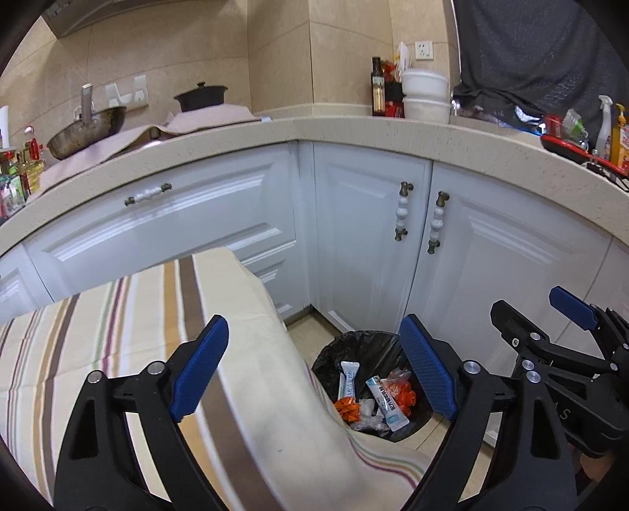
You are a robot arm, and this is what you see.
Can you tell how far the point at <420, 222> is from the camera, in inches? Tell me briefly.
The point at <420, 222> has a depth from the camera of 17 inches.
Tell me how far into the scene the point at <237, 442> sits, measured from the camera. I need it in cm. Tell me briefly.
In camera coordinates, the point at <237, 442> has a depth of 16 centimetres.
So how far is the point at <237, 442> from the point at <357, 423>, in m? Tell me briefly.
The point at <237, 442> and the point at <357, 423> are 0.31 metres apart.
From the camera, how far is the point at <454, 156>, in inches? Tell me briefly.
The z-distance from the camera to the point at <454, 156> is 12 inches.
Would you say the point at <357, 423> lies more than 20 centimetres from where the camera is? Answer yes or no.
yes
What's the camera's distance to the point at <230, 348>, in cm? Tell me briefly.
Seen from the camera, the point at <230, 348> lies at a depth of 25 centimetres.
